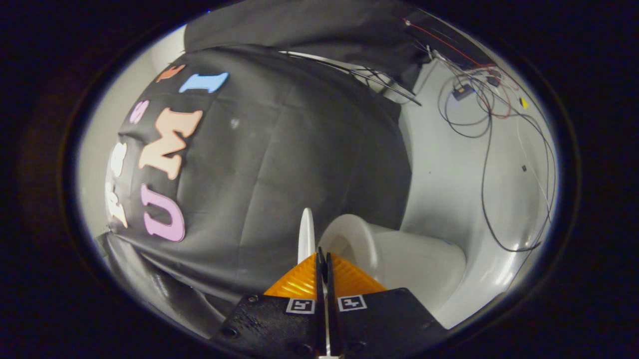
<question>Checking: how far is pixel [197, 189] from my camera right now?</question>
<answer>Roughly 0.500m.</answer>
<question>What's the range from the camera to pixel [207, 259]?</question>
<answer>Roughly 0.490m.</answer>
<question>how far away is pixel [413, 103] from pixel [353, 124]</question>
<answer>Roughly 0.493m.</answer>
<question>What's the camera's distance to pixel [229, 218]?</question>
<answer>Roughly 0.518m.</answer>
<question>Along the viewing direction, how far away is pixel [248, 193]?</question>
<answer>Roughly 0.528m.</answer>
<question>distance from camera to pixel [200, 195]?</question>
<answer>Roughly 0.502m.</answer>
